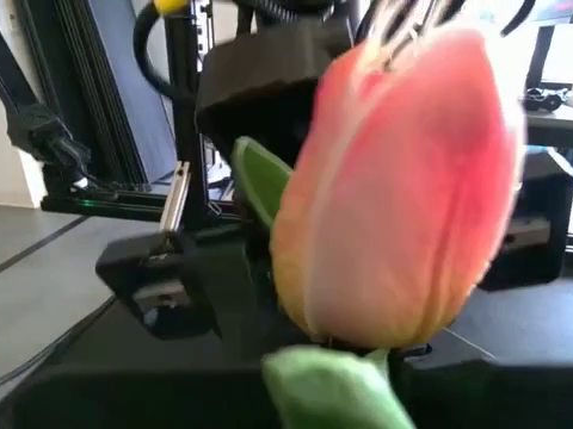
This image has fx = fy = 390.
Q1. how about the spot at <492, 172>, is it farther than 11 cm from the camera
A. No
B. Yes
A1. A

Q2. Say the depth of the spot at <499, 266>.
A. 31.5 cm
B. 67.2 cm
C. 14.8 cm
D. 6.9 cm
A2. C

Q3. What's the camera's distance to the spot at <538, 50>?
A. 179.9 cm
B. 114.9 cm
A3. B

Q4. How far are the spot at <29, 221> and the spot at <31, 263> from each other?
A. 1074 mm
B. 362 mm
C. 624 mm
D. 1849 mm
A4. C

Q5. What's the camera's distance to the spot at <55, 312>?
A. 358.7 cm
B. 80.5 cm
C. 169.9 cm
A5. C

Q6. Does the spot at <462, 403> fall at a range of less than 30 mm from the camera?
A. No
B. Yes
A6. A

